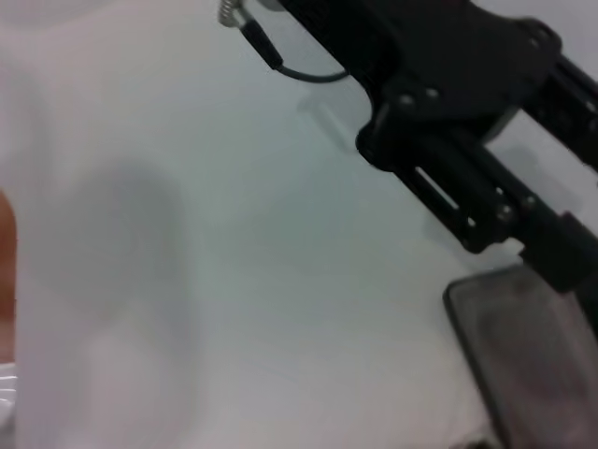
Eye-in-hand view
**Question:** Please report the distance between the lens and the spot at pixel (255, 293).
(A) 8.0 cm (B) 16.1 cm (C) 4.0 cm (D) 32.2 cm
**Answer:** D

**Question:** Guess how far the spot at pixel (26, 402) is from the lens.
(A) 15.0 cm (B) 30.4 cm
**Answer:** B

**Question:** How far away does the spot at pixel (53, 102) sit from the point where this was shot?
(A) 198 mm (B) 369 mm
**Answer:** B

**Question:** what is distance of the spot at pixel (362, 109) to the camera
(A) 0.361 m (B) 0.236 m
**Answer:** A

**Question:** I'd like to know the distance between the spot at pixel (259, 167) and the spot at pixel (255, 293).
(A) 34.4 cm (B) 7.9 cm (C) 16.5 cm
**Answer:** B

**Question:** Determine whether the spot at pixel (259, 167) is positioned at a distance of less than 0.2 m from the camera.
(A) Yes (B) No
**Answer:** B

